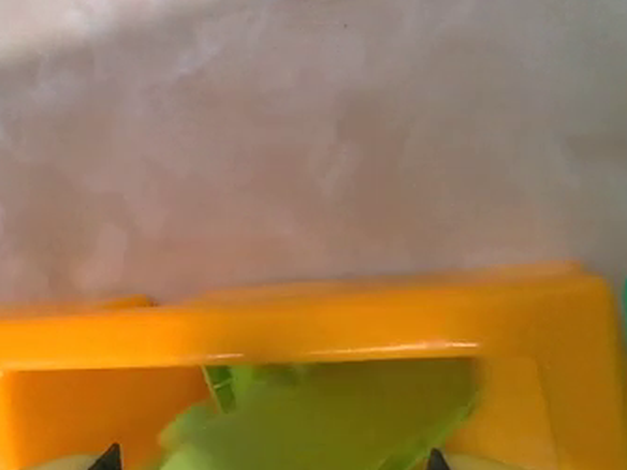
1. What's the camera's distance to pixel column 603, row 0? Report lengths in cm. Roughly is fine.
16 cm or so.
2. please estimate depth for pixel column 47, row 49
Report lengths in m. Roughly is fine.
Roughly 0.23 m from the viewpoint.
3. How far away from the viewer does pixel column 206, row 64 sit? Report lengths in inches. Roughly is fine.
Looks like 8 in.
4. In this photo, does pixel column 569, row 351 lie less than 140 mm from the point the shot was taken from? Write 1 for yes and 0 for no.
1
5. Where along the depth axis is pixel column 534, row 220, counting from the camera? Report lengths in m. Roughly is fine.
About 0.18 m from the camera.
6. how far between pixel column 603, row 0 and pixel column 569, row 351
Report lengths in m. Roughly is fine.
That's roughly 0.10 m.
